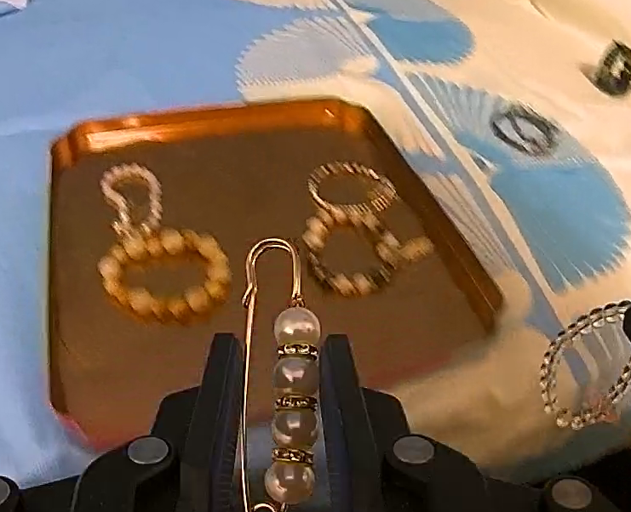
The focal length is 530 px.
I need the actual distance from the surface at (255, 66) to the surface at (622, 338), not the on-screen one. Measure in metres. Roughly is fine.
About 0.39 metres.
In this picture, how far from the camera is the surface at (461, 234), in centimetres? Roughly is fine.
Around 32 centimetres.
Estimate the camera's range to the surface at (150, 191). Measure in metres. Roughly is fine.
Maybe 0.34 metres.
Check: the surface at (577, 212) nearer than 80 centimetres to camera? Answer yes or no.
Yes.
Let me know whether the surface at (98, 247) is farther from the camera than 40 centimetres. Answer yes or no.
No.
